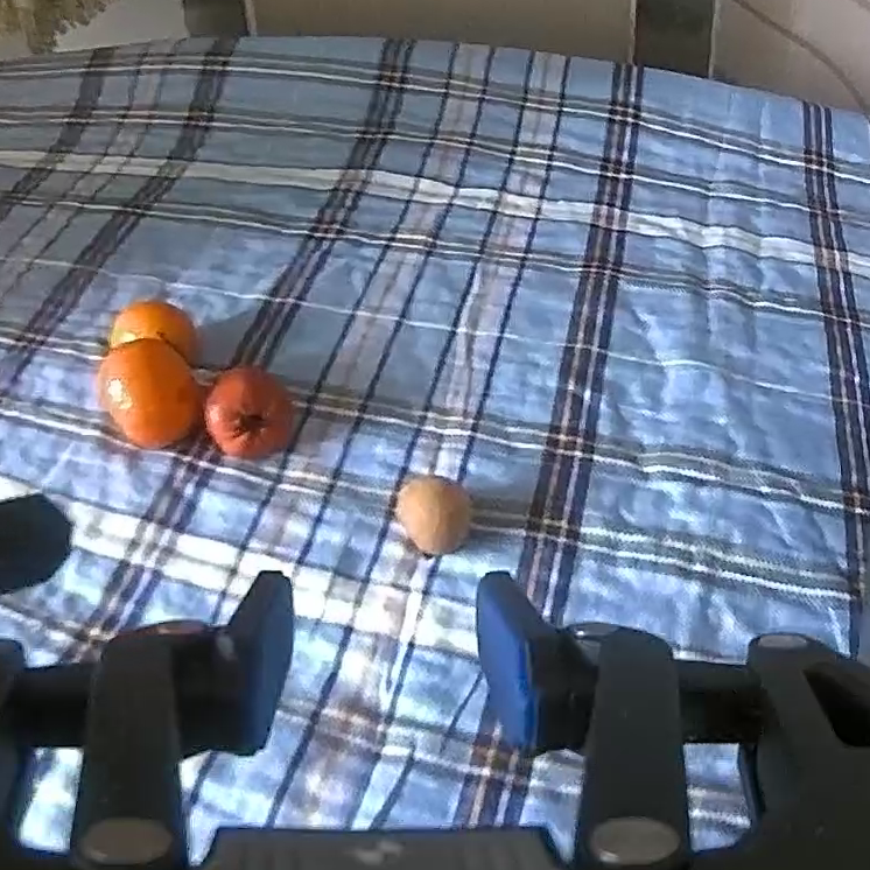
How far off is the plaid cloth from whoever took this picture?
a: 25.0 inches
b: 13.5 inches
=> b
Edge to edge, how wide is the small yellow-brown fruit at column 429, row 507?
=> 0.9 inches
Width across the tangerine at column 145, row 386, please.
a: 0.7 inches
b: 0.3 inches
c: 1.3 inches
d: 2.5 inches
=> c
